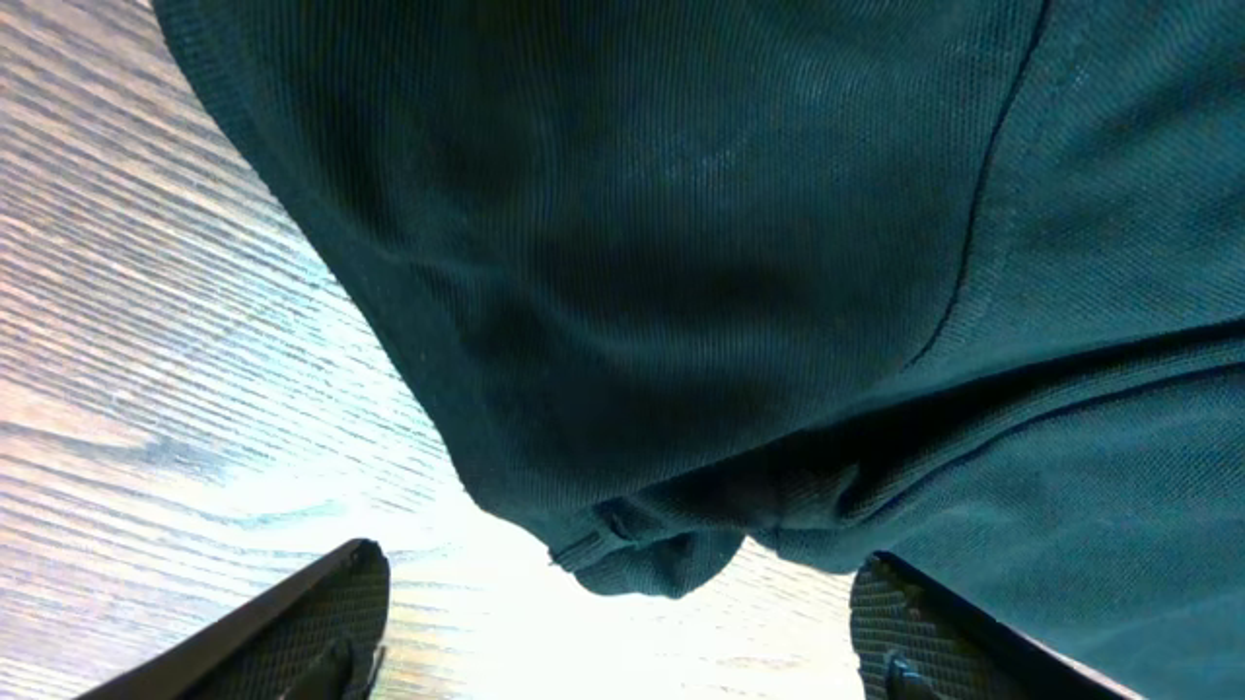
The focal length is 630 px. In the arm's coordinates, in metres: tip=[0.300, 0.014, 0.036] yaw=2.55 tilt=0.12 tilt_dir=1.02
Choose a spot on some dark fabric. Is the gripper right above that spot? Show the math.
Dark fabric: at (784, 259)
Spot straight below the gripper: (620, 460)
Offset right in the picture: about 0.026 m
Offset up in the picture: about 0.036 m
Picture right, in the arm's axes = (cos(yaw), sin(yaw)) = (cos(2.55), sin(2.55)) = (-0.830, 0.558)
Picture up, in the arm's axes = (-sin(yaw), cos(yaw)) = (-0.558, -0.830)
Move = offset right * picture right + offset up * picture up = 0.026 * (-0.830, 0.558) + 0.036 * (-0.558, -0.830) = (-0.042, -0.015) m
New position = tip + move = (0.300, 0.014) + (-0.042, -0.015) = (0.258, -0.001) m
Distance to move = sqrt((-0.042)^2 + (-0.015)^2) = 0.045 m
Lined up (within 0.02 m)? 0.045 >= 0.02, so no
